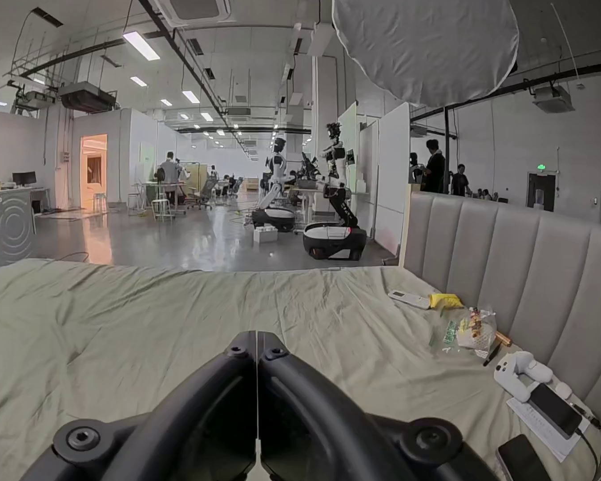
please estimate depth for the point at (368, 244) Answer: 11.5 feet
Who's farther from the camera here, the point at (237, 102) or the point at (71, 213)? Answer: the point at (237, 102)
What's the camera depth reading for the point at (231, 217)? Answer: 17.5 feet
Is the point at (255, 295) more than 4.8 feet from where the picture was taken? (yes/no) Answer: no
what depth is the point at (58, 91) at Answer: 11.8 feet
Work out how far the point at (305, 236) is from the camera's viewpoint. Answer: 9.5 feet
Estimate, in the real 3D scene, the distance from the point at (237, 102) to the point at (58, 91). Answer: 17.8 feet
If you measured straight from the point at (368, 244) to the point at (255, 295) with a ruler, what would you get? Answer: 9.5 feet
